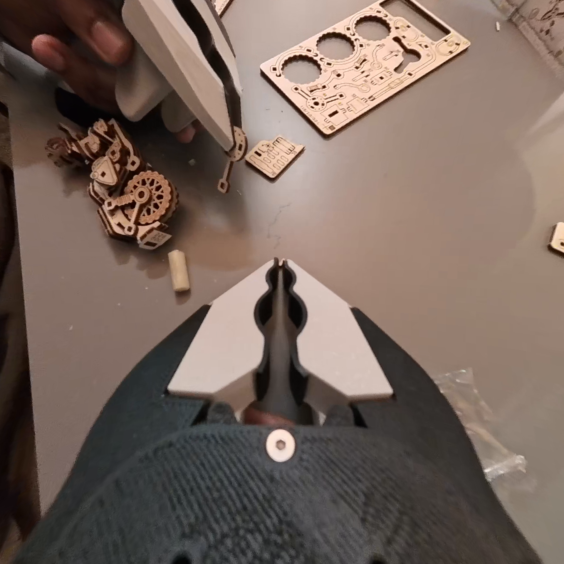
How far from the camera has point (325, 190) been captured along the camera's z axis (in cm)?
17.1

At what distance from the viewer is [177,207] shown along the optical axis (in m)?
0.17

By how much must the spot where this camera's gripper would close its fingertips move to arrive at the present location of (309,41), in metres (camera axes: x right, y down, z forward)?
(0.024, -0.195, 0.054)

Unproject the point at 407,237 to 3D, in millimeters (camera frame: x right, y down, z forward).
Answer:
(86, -31, 162)

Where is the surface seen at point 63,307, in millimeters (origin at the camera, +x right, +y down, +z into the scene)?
(-137, 16, 148)

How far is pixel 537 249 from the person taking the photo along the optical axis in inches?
6.28

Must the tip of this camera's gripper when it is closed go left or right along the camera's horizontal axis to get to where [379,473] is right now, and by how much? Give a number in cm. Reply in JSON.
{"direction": "right", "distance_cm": 1.9}

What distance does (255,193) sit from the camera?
0.17 metres

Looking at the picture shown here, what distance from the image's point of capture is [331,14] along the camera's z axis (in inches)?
8.66

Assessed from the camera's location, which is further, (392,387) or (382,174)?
(382,174)

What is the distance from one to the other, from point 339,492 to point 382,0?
1.176 ft

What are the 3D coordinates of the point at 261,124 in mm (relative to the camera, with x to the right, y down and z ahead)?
(-16, -124, 187)

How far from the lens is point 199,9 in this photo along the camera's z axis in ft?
0.42

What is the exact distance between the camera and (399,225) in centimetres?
16.4

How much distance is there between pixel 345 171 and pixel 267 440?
0.584 ft

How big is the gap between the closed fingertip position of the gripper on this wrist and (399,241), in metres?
0.08

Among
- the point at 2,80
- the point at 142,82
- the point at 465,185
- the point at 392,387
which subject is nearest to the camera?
the point at 392,387

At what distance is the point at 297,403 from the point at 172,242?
12.9 cm

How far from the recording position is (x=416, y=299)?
0.15 metres

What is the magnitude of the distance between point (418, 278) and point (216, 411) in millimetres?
146

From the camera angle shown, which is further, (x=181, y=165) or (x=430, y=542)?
(x=181, y=165)

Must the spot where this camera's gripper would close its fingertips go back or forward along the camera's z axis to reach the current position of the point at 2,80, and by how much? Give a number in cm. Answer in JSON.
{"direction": "forward", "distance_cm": 4.4}

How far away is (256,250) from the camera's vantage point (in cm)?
15.9

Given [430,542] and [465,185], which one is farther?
[465,185]

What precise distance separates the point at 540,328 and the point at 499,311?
25 millimetres

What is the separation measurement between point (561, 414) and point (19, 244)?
1.143ft

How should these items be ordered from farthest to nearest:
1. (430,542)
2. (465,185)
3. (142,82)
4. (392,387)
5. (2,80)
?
1. (2,80)
2. (465,185)
3. (142,82)
4. (392,387)
5. (430,542)
